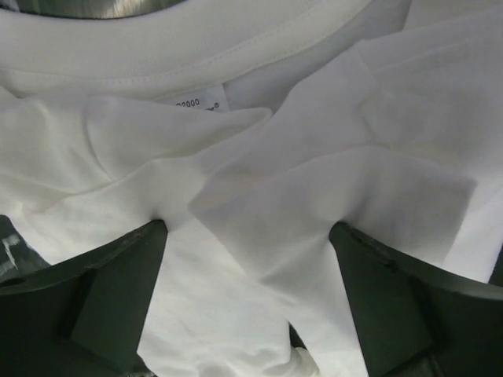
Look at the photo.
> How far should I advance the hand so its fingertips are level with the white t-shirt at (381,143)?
1.2 cm
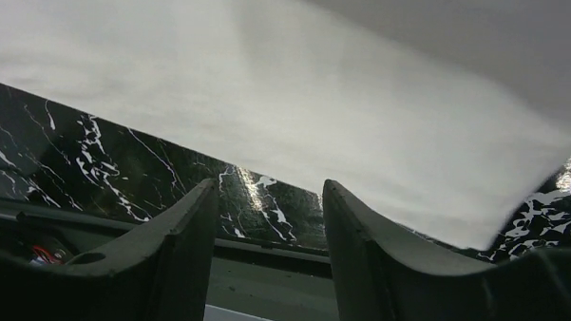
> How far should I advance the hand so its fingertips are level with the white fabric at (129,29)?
9.2 cm
